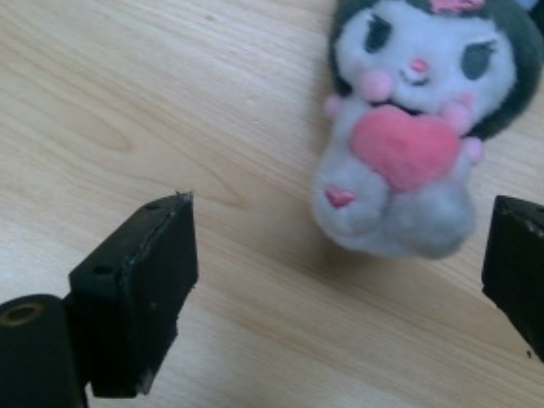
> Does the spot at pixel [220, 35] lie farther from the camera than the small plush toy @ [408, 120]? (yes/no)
yes
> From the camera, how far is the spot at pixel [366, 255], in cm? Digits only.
15.9
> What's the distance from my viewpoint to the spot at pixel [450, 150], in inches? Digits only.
4.3
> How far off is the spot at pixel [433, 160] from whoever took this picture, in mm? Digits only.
109
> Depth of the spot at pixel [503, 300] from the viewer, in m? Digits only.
0.090
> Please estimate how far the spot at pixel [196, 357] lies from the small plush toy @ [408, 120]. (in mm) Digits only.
112
